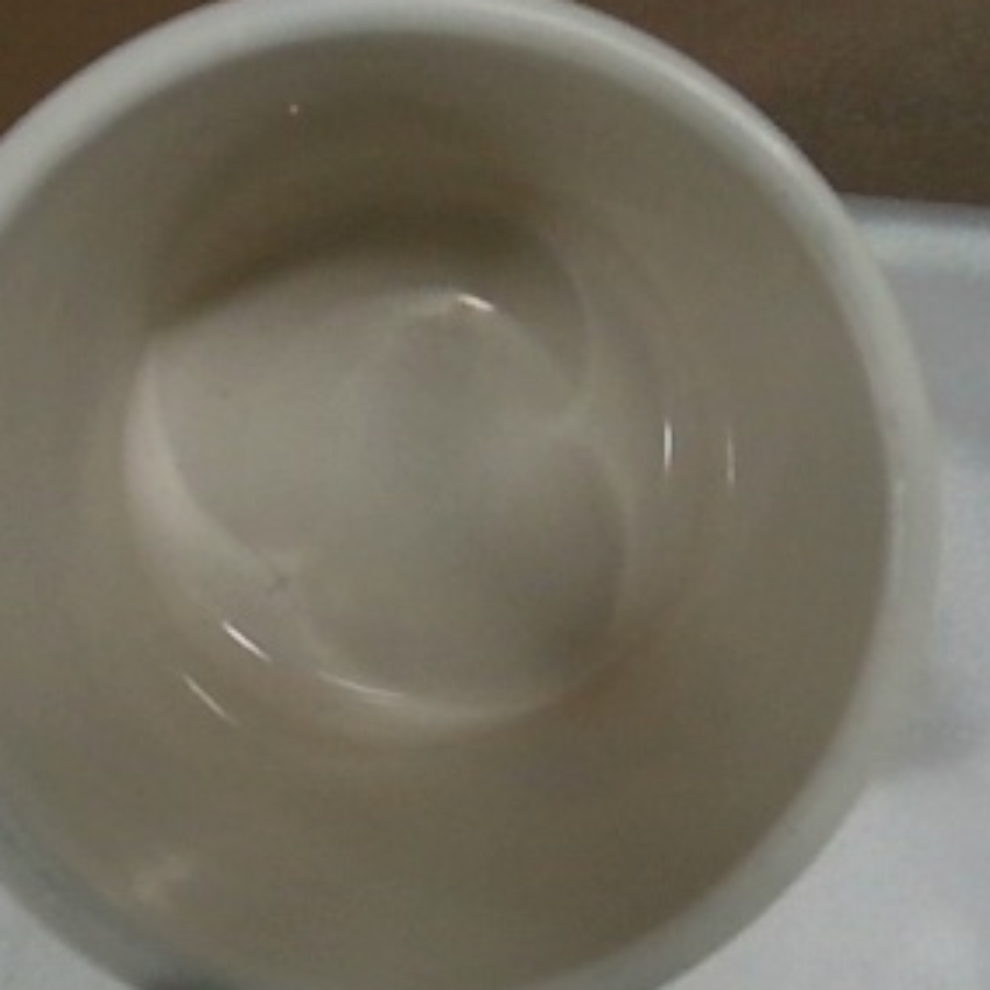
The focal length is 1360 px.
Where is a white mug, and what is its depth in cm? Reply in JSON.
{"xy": [400, 501], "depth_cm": 19.9}
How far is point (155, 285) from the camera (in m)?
0.177
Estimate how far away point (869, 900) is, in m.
0.240
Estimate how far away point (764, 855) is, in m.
0.149
